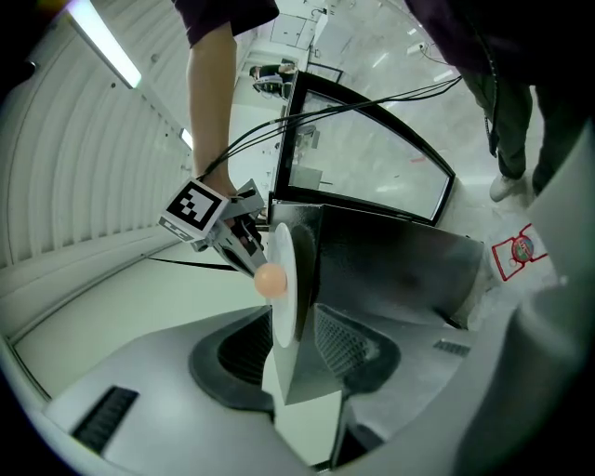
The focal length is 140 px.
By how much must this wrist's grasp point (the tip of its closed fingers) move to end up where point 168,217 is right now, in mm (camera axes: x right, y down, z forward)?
(-150, -76, 14)

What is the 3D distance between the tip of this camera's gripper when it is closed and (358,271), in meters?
0.055

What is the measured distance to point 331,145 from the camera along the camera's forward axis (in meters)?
0.424

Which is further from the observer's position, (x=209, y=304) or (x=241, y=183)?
(x=241, y=183)

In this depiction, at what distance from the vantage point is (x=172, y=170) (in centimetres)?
216.2

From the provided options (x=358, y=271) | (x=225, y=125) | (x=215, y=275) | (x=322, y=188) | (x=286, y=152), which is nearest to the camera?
(x=358, y=271)

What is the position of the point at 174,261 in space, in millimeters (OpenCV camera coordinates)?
(-1545, 308, 1431)

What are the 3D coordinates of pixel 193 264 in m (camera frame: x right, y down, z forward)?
(-1.268, 0.335, 1.492)

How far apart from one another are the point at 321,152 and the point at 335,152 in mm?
54

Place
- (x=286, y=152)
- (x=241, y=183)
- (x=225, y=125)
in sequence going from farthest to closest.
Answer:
(x=241, y=183)
(x=286, y=152)
(x=225, y=125)

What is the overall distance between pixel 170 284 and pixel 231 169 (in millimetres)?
3870

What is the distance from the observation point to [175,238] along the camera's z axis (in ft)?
7.183

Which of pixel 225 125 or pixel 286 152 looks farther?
pixel 286 152

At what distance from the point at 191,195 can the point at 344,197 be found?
473 mm

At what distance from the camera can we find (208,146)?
17.6 cm

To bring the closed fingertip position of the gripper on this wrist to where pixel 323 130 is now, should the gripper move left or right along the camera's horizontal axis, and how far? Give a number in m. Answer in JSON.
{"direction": "right", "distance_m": 0.078}

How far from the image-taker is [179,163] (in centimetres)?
235.2

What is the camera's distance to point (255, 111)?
3.612m

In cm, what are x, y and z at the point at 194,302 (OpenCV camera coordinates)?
(-74.6, 47.9, 84.2)

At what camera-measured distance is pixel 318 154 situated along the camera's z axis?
428 millimetres

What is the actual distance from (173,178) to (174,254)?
1.801 metres

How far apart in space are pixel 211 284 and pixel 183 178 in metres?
3.053

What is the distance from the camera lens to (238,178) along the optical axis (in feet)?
12.790

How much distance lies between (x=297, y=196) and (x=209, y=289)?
1.133 m

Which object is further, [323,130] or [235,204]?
[323,130]

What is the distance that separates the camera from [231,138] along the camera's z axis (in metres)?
3.629

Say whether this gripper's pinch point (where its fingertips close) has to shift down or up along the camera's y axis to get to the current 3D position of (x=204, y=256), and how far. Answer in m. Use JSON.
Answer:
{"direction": "down", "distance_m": 0.221}
